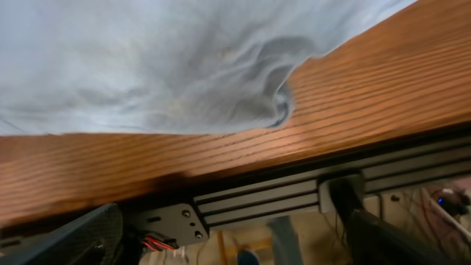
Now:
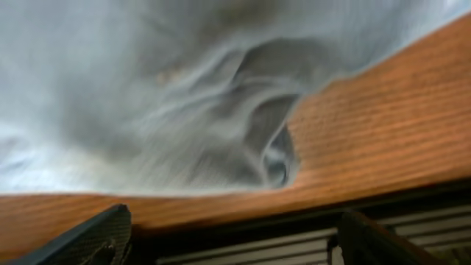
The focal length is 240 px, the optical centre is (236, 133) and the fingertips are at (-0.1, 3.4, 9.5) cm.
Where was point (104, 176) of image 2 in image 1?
[179, 117]
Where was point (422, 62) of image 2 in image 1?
[362, 51]
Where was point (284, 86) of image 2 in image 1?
[285, 60]
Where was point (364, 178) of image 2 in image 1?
[338, 134]
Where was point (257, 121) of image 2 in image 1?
[270, 80]
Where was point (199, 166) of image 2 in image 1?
[236, 109]
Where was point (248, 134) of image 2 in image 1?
[265, 88]
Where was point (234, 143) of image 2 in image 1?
[257, 94]
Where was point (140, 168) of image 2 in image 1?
[201, 111]
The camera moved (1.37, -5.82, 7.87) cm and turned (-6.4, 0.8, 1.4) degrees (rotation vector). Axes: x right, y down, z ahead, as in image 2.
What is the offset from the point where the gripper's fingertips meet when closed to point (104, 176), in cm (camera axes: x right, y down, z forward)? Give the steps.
Match in image 1: (179, 117)
Lens distortion: small
Without the rotation = (179, 117) rotated by (6.4, -0.8, -1.4) degrees = (174, 91)
Shift in y = 91 - 176 = -85 px
Pixels from centre = 91 - 133 = -42 px
Depth = (focal length * move down - pixels from centre * move ahead) / shift = (240 * (-5.82) - (-42) * 7.87) / (-85) = (-1396.8 - (-330.54)) / (-85) = -1066.26 / (-85) = 12.5 cm
Right of the camera = (x - centre x) * depth / focal length = (104 - 236) * 12.5 / 240 = -6.9 cm
Down from the camera = (y - centre y) * depth / focal length = (176 - 133) * 12.5 / 240 = 2.2 cm
Offset = (right, down, depth) - fingertips = (-6.9, 2.2, 12.5) - (-0.1, 3.4, 9.5) = (-6.8, -1.2, 3.0) cm
Would the fingertips close on that exact spot? no
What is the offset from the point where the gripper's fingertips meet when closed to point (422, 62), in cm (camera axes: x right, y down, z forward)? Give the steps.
Match in image 1: (362, 51)
Lens distortion: small
Without the rotation = (362, 51) rotated by (6.4, -0.8, -1.4) degrees = (361, 17)
Shift in x = 361 - 422 = -61 px
Pixels from centre = 361 - 236 = 125 px
Depth = (focal length * move right - pixels from centre * move ahead) / shift = (240 * 1.37 - 125 * 7.87) / (-61) = (328.8 - 983.75) / (-61) = -654.95 / (-61) = 10.7 cm
Right of the camera = (x - centre x) * depth / focal length = (422 - 236) * 10.7 / 240 = 8.3 cm
Down from the camera = (y - centre y) * depth / focal length = (62 - 133) * 10.7 / 240 = -3.2 cm
Offset = (right, down, depth) - fingertips = (8.3, -3.2, 10.7) - (-0.1, 3.4, 9.5) = (8.4, -6.6, 1.2) cm
Would the fingertips close on that exact spot? no
